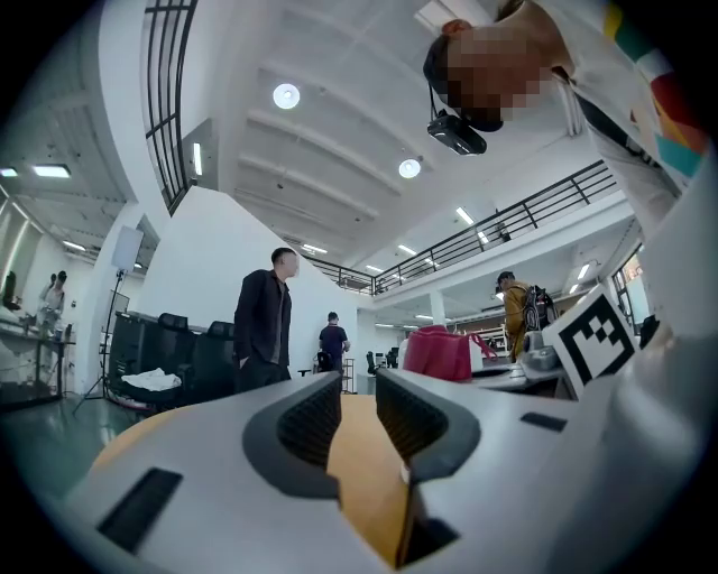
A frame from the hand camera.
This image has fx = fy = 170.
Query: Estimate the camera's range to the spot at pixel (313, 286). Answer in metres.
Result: It's roughly 3.908 metres from the lens.
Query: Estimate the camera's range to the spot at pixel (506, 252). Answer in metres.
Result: It's roughly 3.259 metres from the lens.
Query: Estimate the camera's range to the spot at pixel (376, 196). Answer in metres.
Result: It's roughly 6.967 metres from the lens.
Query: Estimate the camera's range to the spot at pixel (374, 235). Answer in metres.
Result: It's roughly 8.317 metres from the lens.
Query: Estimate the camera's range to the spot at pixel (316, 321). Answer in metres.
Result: It's roughly 3.749 metres from the lens.
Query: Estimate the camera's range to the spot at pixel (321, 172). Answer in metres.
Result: It's roughly 5.773 metres from the lens.
